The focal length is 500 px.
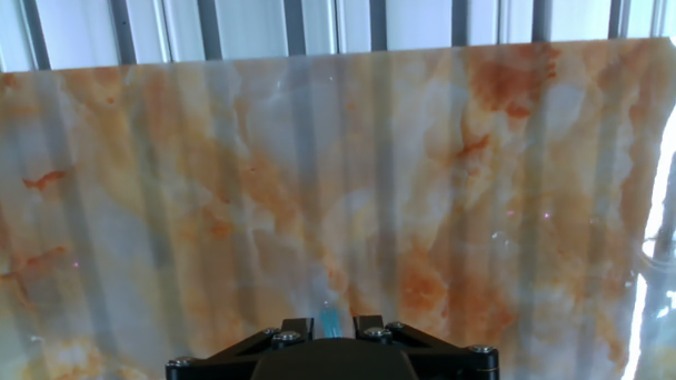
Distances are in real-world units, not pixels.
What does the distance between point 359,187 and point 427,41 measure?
7.9 cm

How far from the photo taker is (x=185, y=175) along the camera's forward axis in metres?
0.252

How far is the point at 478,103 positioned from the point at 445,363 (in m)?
0.157

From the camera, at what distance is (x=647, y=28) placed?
250 mm

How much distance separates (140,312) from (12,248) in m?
0.071

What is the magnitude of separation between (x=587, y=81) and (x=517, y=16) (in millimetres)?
50

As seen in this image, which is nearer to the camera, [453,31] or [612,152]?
[453,31]

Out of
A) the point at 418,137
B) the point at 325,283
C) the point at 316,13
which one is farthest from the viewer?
the point at 325,283

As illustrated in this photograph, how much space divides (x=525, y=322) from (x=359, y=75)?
0.569 ft

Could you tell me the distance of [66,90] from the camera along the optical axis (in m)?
0.236

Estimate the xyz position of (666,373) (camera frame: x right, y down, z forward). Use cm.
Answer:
(20.6, 11.6, 31.4)

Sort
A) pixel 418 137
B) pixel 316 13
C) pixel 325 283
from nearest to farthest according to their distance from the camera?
1. pixel 316 13
2. pixel 418 137
3. pixel 325 283

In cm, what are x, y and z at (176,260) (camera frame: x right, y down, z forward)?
(-8.5, 3.7, 26.5)

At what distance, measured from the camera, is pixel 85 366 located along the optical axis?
0.915 feet

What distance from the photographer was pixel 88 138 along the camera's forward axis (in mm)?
243

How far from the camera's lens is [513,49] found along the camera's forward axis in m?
0.247

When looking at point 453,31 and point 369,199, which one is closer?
point 453,31

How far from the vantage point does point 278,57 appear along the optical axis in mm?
239

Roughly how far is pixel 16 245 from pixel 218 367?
189 millimetres

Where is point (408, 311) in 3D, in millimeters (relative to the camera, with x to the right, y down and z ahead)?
(40, 69, 285)

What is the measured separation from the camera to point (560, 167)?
0.267 m

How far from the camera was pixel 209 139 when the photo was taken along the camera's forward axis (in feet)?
0.812
